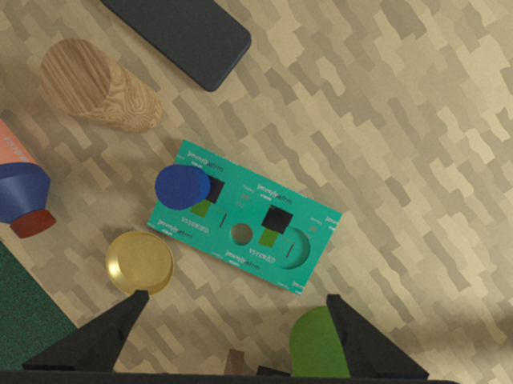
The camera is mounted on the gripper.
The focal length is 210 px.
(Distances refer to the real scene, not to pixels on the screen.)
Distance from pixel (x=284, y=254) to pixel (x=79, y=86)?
Approx. 234 millimetres
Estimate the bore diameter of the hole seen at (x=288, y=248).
Approx. 49 millimetres
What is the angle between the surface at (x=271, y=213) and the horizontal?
Approx. 0°
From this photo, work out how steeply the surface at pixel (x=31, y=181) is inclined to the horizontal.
Approx. 86°
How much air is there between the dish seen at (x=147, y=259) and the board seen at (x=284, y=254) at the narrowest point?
Approx. 5 millimetres
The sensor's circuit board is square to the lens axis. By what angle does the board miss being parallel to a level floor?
Approx. 6°
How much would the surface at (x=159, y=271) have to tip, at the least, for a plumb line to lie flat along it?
Approx. 90°
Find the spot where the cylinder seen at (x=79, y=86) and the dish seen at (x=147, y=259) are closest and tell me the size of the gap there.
Approx. 106 millimetres
